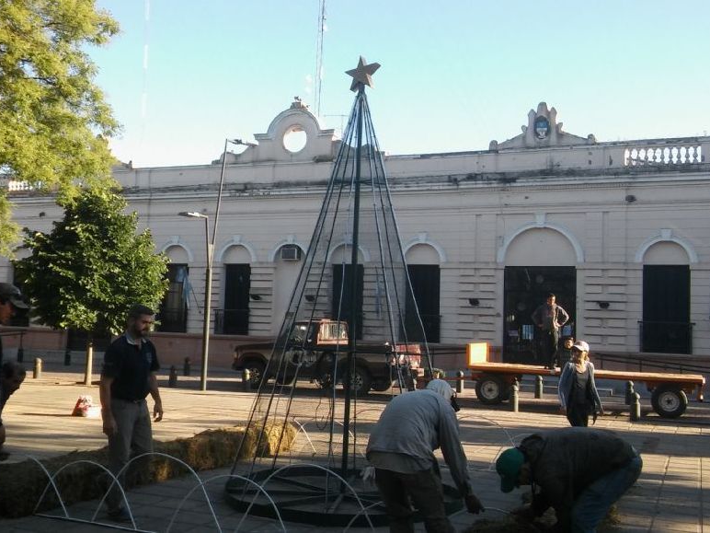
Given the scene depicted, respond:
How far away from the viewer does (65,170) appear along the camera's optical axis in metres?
16.7

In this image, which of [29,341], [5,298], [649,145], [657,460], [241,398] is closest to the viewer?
[5,298]

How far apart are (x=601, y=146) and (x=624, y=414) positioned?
36.4ft

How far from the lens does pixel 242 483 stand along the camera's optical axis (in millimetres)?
8228

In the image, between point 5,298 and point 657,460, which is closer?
point 5,298

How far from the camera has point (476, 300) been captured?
88.9 feet

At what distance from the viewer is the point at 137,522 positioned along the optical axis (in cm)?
712

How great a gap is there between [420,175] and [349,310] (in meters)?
20.6

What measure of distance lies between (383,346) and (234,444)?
2.74 meters

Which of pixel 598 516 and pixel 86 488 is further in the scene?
pixel 86 488

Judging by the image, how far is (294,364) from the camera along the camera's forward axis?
8352 mm

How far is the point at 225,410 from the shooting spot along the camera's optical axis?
16878 mm

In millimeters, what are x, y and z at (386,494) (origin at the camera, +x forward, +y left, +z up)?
(5429, -216, -1552)

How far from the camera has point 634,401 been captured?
1652 cm

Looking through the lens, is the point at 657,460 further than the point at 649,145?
No

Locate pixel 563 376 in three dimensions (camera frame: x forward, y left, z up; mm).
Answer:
(10833, -2828, -1486)

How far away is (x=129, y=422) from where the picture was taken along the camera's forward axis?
283 inches

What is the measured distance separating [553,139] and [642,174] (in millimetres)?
3243

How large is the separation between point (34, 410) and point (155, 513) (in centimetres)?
925

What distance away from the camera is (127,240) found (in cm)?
2140

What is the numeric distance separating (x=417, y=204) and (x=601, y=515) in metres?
23.0

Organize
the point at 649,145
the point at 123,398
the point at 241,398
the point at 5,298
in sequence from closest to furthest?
the point at 5,298 → the point at 123,398 → the point at 241,398 → the point at 649,145

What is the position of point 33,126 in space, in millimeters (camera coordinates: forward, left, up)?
(15843, 6378, 2774)
